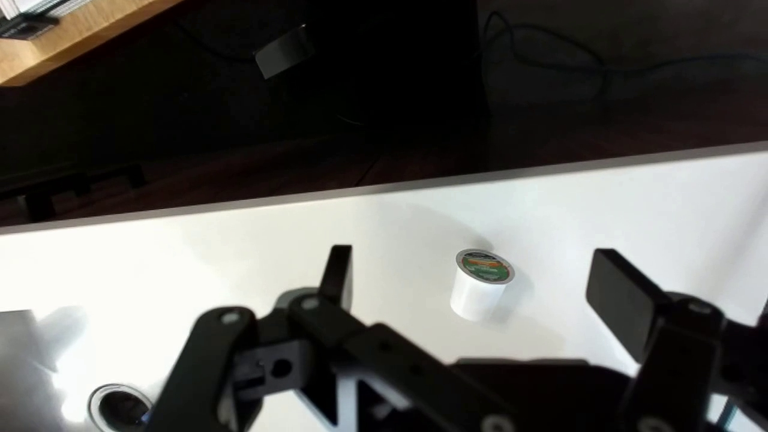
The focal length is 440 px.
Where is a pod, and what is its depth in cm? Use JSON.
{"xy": [480, 290], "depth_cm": 34.9}
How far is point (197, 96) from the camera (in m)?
1.23
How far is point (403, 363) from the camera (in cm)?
8.6
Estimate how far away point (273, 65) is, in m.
1.13
